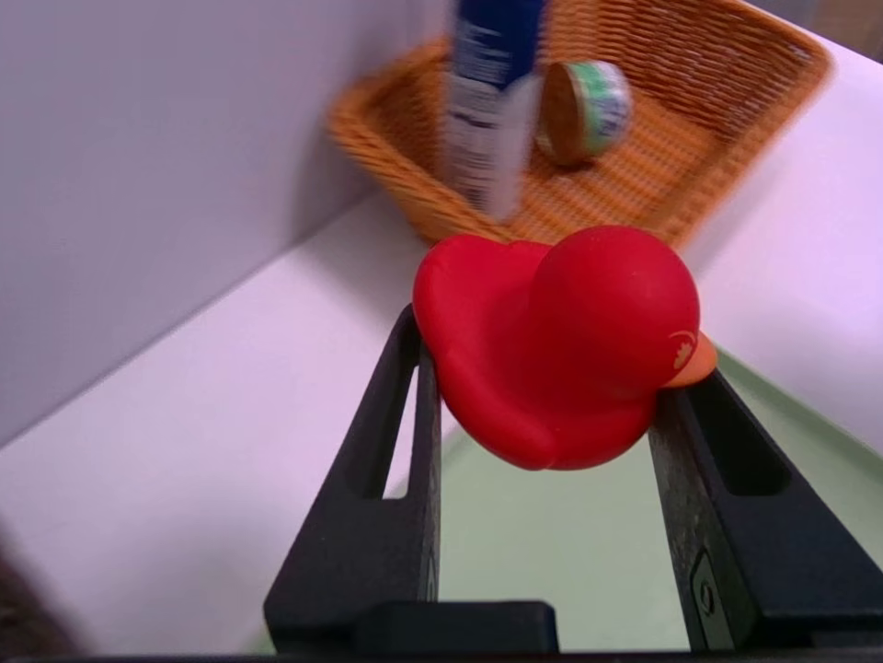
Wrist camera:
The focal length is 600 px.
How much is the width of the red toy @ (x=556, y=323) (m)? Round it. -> 0.04
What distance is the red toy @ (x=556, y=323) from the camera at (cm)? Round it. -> 9
